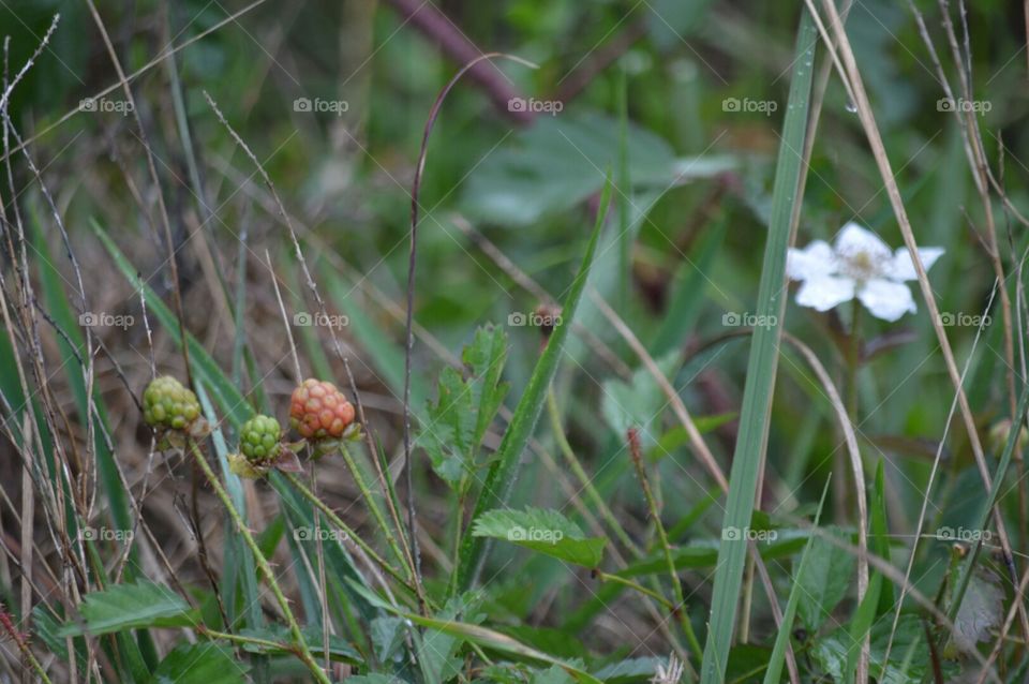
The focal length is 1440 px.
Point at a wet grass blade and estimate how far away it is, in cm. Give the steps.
Pixel: (525, 415)
Edge pixels: (458, 585), (609, 177)
Apparent size = sqrt((609 - 458)^2 + (585 - 177)^2) = 435 px
Real size: about 10.4 cm
Depth = focal length * real size / apparent size = 1440 * 10.4 / 435 = 34.4 cm
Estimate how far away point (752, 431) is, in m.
0.33
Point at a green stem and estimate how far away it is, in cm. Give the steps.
Pixel: (665, 546)
Edge pixels: (630, 428), (699, 659)
Apparent size = sqrt((699 - 630)^2 + (659 - 428)^2) = 241 px
Real size: about 5.7 cm
Depth = focal length * real size / apparent size = 1440 * 5.7 / 241 = 34.1 cm
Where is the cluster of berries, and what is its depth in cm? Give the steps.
Pixel: (258, 431)
Edge pixels: (143, 414), (357, 431)
Apparent size = sqrt((357 - 143)^2 + (431 - 414)^2) = 215 px
Real size: about 4.6 cm
Depth = focal length * real size / apparent size = 1440 * 4.6 / 215 = 30.8 cm
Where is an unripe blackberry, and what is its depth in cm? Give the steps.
Pixel: (319, 411)
Edge pixels: (293, 395), (346, 426)
Apparent size = sqrt((346 - 293)^2 + (426 - 395)^2) = 61 px
Real size: about 1.3 cm
Depth = focal length * real size / apparent size = 1440 * 1.3 / 61 = 30.7 cm
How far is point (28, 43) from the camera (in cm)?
43.2
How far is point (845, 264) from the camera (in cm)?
39.3
